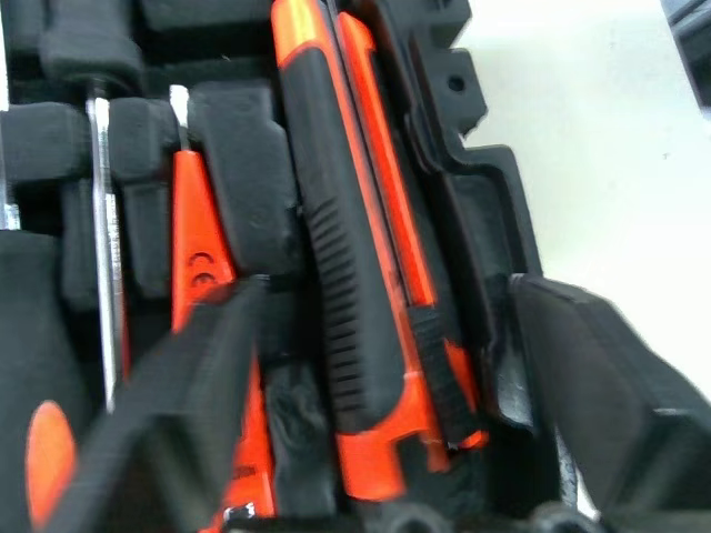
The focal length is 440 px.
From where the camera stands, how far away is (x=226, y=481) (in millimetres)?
75

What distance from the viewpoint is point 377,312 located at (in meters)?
0.096

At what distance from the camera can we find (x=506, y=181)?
109mm

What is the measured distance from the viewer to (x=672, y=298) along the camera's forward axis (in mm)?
136

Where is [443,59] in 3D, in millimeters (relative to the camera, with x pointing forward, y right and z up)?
(113, 23, 54)

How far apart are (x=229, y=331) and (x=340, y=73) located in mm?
71

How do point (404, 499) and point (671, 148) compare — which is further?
point (671, 148)

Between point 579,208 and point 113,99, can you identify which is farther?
point 579,208

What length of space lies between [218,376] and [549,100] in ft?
0.445

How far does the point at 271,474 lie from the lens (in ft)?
0.315

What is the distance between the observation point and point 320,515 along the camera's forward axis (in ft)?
0.317

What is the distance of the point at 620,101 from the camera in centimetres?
14.8

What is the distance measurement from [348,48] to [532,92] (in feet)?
0.219

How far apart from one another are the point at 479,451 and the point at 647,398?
48mm

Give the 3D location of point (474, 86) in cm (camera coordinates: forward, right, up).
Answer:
(11.2, 3.1, 4.7)

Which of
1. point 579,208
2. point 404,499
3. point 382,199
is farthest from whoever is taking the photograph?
point 579,208

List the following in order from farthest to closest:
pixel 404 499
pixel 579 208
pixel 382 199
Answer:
pixel 579 208, pixel 382 199, pixel 404 499

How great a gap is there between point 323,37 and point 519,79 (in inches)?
2.77

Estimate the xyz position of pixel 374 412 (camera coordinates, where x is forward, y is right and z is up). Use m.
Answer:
(0.091, 0.004, -0.030)

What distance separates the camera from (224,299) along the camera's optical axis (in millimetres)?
90

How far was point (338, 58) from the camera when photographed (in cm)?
11.2

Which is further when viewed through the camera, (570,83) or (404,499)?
(570,83)

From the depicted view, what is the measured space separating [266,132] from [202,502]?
81 mm
